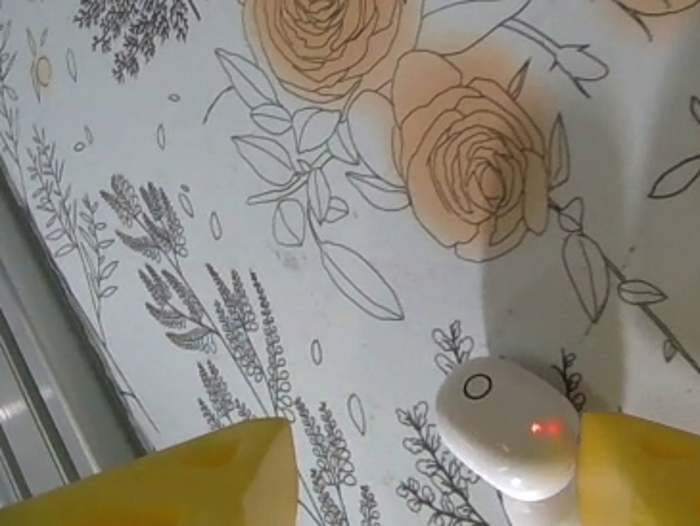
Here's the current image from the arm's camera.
**When the white earbud located at x=509, y=432 is dragged toward the photo's centre, which side of it leads, left or right?**
Left

**In a list sorted by decreasing x-coordinate, would an object exactly at the image centre come after or before the white earbud located at x=509, y=432?**
After

